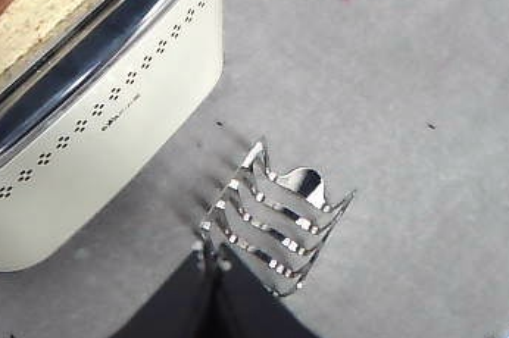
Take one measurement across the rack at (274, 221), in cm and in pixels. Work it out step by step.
Actual size ≈ 8.4 cm
Edges: (222, 190), (322, 248)
Size in the image = √((322 - 222)² + (248 - 190)²) = 116 px
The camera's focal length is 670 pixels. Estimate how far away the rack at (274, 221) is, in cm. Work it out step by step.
Depth = focal length · actual size / size in the image = 670 · 8.4 / 116 = 48.5 cm
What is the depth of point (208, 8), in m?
0.418
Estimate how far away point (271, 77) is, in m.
0.547
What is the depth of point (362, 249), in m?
0.487
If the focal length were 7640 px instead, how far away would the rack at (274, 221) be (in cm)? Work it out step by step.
Depth = focal length · actual size / size in the image = 7640 · 8.4 / 116 = 553.2 cm
